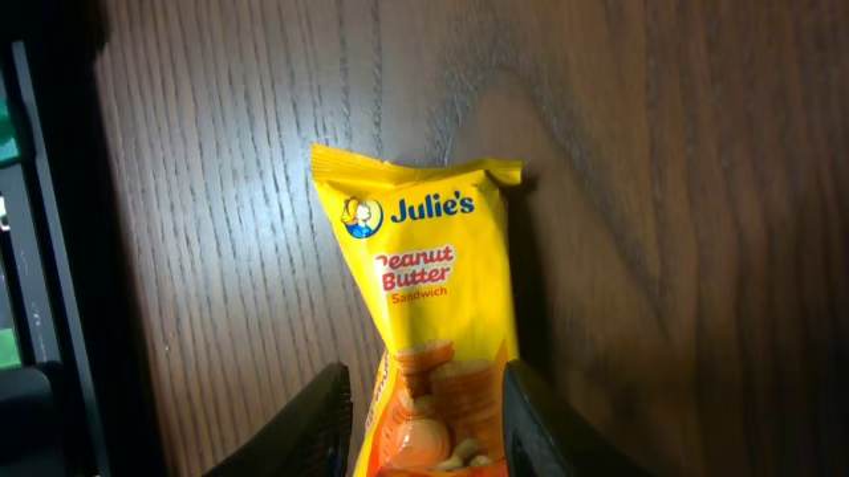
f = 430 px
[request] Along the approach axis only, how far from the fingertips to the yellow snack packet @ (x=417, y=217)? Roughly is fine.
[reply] 4 centimeters in the pointing direction.
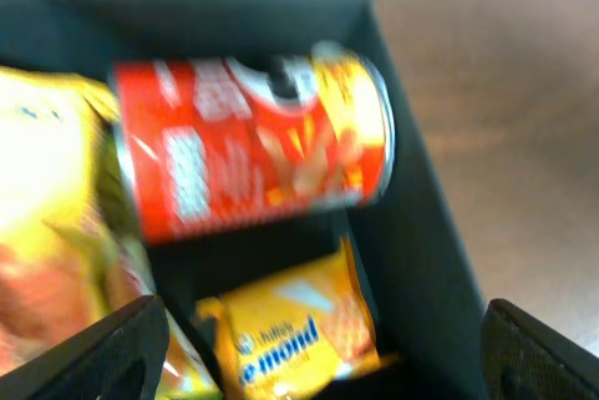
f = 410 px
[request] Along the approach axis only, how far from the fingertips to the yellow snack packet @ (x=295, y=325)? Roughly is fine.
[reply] 5 centimeters in the pointing direction.
